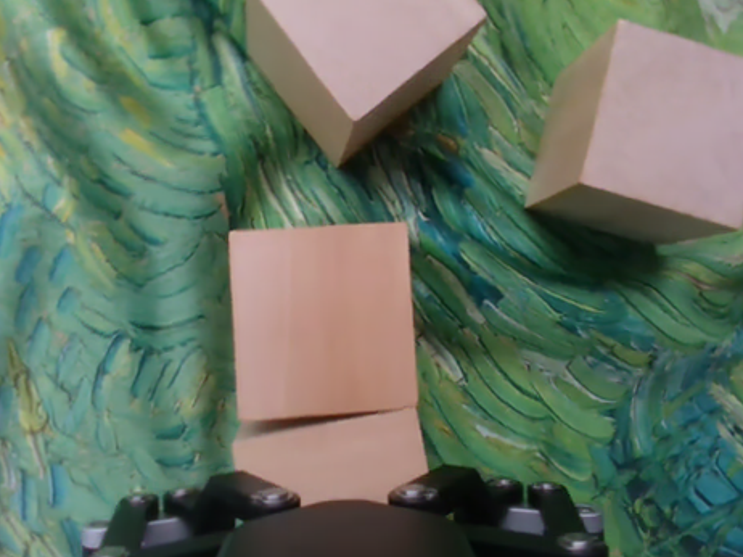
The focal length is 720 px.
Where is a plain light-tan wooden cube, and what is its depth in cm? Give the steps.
Location: (650, 137)
Edges: (629, 236), (674, 35)
Size in pixels = √((674 − 629)² + (236 − 35)²) = 206 px
True size ≈ 7.6 cm
Depth = focal length × true size / size in pixels = 720 × 7.6 / 206 = 26.6 cm
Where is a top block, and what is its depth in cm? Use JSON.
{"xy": [354, 50], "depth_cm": 23.3}
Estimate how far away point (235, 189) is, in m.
0.279
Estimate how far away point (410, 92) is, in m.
0.263
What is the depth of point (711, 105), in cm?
24.6
